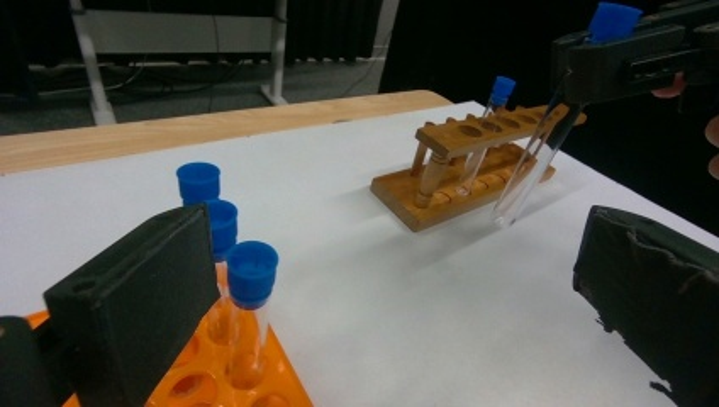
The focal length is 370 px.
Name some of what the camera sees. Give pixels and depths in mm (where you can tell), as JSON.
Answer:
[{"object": "held tube", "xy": [531, 170]}, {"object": "wooden rack", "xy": [458, 182], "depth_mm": 370}]

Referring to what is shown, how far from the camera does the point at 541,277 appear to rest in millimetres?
314

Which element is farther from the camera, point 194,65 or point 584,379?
point 194,65

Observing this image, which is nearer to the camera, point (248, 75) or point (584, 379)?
point (584, 379)

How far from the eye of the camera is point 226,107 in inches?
68.90

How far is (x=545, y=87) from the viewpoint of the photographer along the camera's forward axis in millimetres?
984

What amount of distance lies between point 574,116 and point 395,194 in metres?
0.187

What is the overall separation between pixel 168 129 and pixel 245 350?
1.154 feet

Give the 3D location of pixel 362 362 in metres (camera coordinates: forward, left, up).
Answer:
(0.222, -0.001, -0.095)

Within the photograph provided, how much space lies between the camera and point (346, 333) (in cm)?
23.6

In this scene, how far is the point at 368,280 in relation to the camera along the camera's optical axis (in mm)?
274

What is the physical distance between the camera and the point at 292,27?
86.86 inches

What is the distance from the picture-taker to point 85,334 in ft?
0.175

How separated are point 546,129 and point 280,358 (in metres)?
0.164

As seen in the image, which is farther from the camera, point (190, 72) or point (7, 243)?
point (190, 72)

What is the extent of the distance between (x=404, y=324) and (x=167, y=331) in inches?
7.92

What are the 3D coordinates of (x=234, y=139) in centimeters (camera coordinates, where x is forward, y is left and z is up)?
(38.6, 13.1, 6.8)

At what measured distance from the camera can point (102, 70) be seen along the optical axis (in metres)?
1.773
